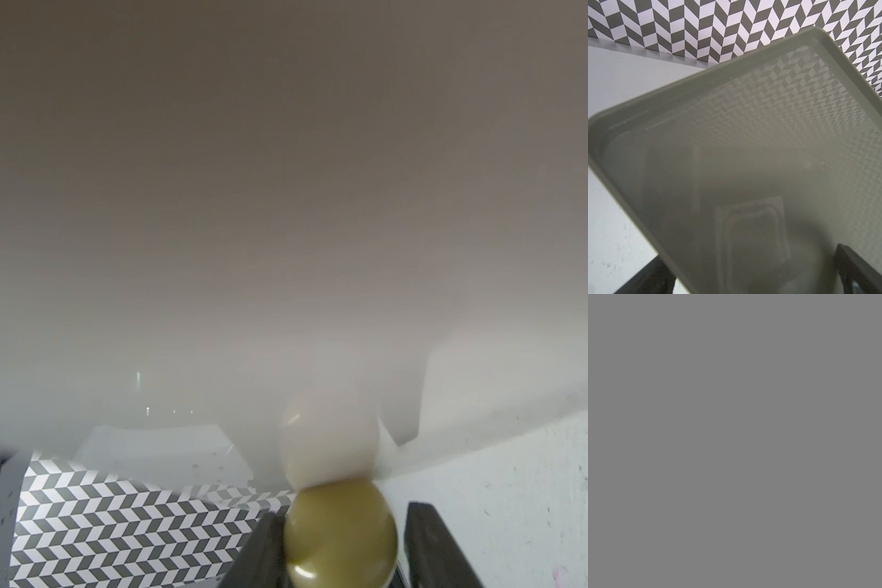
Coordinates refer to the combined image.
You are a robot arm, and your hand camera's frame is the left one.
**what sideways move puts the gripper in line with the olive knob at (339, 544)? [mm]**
Right 2 mm

